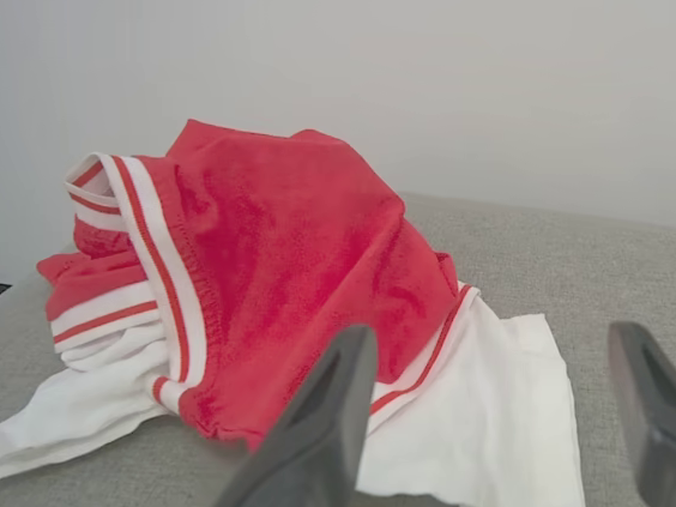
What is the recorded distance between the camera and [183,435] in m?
0.277

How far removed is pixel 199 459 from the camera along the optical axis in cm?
26.4

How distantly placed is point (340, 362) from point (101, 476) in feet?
0.670

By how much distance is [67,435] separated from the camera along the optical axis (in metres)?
0.271

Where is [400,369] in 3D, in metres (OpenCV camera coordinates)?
(0.027, 0.052, 0.268)

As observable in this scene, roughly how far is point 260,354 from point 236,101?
517 millimetres

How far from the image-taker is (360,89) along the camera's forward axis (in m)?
0.670

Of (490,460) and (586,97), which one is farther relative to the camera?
(586,97)

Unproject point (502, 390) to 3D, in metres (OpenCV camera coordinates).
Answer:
(0.070, 0.060, 0.252)

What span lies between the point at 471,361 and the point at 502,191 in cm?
45.1

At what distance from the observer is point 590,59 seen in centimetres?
56.5

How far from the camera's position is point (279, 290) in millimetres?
283

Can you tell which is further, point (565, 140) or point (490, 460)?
point (565, 140)

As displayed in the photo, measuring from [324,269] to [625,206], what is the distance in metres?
0.489

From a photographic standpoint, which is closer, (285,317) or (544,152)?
(285,317)

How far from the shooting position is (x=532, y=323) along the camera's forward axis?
287 millimetres

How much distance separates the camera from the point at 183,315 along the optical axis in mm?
284

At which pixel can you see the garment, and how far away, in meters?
[277,261], 0.286 meters
